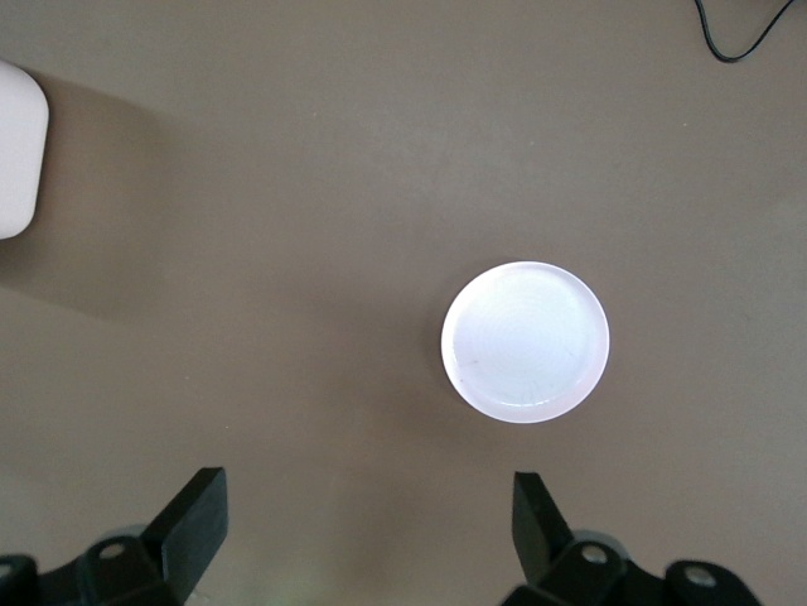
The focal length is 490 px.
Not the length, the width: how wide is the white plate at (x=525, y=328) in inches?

7 inches

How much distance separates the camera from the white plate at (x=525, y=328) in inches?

22 inches

